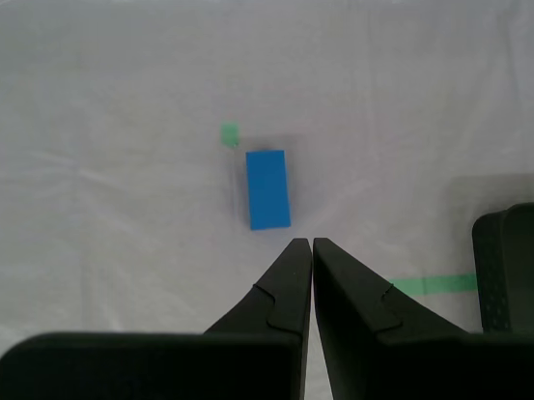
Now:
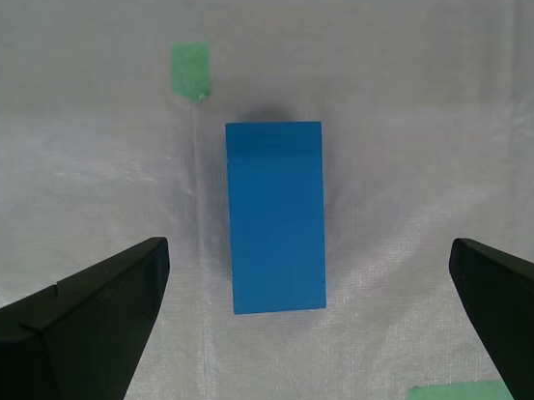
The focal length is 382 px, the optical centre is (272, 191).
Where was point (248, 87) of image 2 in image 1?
[254, 140]
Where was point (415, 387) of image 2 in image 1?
hidden
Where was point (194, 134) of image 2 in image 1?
[231, 162]
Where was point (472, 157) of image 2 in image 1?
[361, 166]
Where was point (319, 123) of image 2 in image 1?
[283, 151]
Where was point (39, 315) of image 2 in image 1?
on the gripper
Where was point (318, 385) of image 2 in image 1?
hidden
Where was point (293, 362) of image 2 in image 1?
hidden
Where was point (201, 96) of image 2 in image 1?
[234, 145]
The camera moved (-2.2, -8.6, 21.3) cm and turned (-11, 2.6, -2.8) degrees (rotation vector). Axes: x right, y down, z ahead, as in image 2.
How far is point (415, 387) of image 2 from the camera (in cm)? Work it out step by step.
In image 1: hidden, so can't triangulate
Depth: about 20.0 cm
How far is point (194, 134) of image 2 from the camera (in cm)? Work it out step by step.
In image 1: (231, 162)
Lens distortion: small
Corrected for the turn = (231, 162) rotated by (11, -2.6, 2.8) degrees = (215, 83)
Shift in y = 83 - 134 = -51 px
Pixels from centre = 83 - 191 = -108 px
Depth = (focal length * move down - pixels from centre * move ahead) / shift = (382 * (-8.6) - (-108) * 21.3) / (-51) = (-3285.2 - (-2300.4)) / (-51) = -984.8 / (-51) = 19.3 cm
